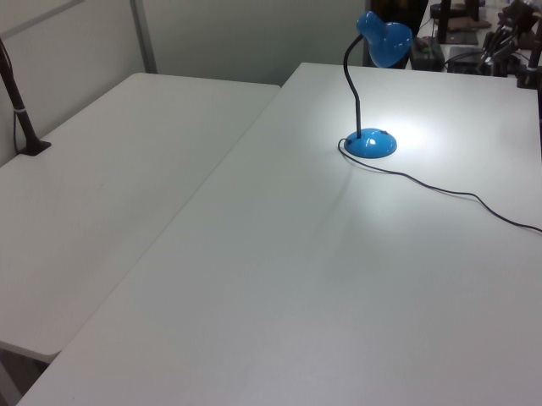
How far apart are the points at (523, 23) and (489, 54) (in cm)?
10.0
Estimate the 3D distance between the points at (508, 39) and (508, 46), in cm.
2.8
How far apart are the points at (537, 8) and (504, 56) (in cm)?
12.6
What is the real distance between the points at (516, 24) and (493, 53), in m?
0.080
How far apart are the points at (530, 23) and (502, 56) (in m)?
0.093
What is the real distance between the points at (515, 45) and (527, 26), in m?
0.058
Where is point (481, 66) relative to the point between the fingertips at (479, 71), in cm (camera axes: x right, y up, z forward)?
-0.1, 0.9, -1.4
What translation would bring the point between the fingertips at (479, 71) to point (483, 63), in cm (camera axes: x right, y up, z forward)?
0.4, 1.5, -1.6
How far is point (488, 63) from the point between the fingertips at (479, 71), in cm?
2.9
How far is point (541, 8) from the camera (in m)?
1.218
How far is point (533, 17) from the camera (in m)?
1.227
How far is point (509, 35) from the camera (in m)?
1.248
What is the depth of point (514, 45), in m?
1.228
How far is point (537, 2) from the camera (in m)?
1.207
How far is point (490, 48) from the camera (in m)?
1.293
